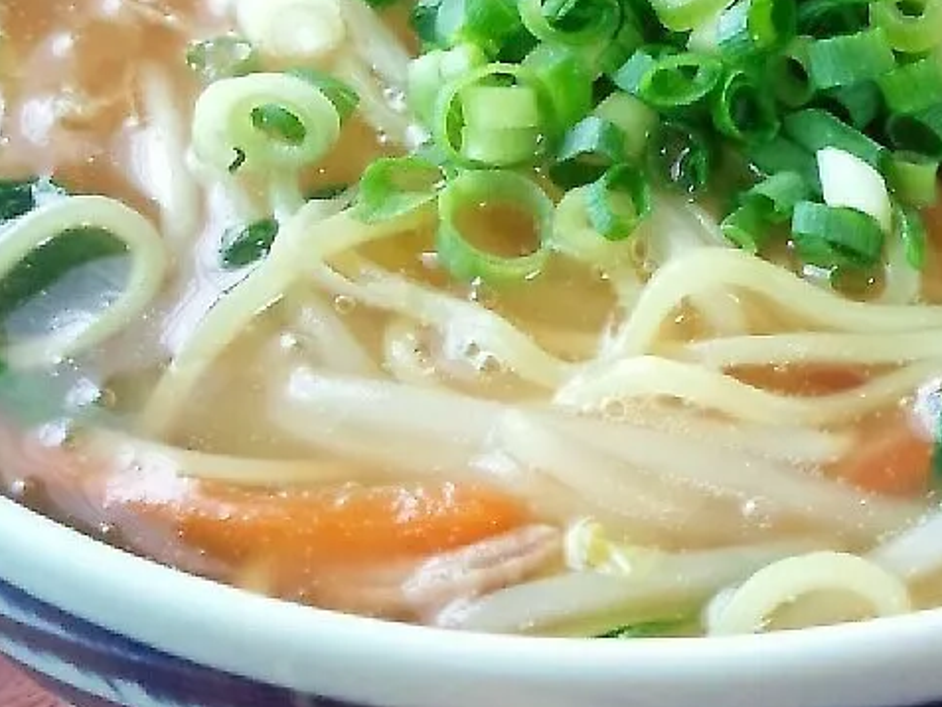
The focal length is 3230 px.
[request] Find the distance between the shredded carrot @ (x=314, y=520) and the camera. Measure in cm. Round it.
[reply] The depth is 30 cm.
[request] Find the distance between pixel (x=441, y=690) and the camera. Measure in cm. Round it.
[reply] The depth is 25 cm.
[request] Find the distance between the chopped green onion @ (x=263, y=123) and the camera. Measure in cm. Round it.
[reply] The depth is 32 cm.
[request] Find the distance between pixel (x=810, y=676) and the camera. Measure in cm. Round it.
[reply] The depth is 25 cm.
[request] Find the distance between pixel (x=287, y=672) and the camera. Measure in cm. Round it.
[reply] The depth is 25 cm.
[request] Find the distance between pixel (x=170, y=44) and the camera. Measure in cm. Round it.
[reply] The depth is 34 cm.
